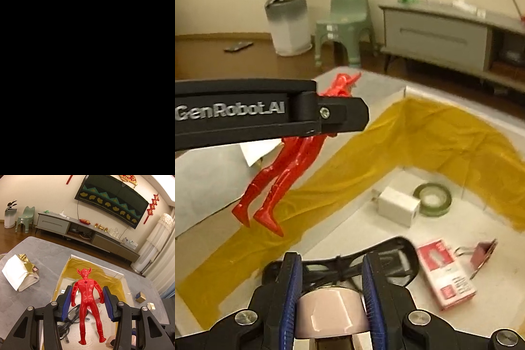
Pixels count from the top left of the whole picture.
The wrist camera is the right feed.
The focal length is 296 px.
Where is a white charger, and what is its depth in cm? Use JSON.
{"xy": [398, 205], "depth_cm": 29.8}
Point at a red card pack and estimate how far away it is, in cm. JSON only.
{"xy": [447, 275], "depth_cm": 23.8}
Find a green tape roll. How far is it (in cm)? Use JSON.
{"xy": [435, 198], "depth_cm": 32.1}
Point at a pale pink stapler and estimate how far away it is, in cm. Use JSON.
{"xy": [330, 315], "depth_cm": 8.8}
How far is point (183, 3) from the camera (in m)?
3.180
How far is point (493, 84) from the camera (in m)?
1.387
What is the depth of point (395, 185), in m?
0.346
